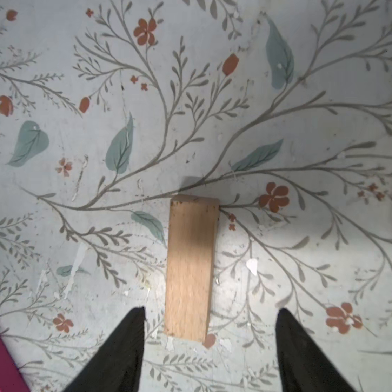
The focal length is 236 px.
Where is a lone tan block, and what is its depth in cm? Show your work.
Position in the image: (191, 266)
Edge pixels: (166, 266), (213, 270)
Size in the image = sqrt((213 - 166)**2 + (270 - 266)**2) = 47 px
Actual size ~ 2.6 cm
Distance from the camera = focal length * actual size / size in the image = 236 * 2.6 / 47 = 13.1 cm
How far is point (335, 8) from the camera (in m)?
0.110
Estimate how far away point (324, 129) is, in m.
0.119
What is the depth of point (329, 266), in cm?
13.0
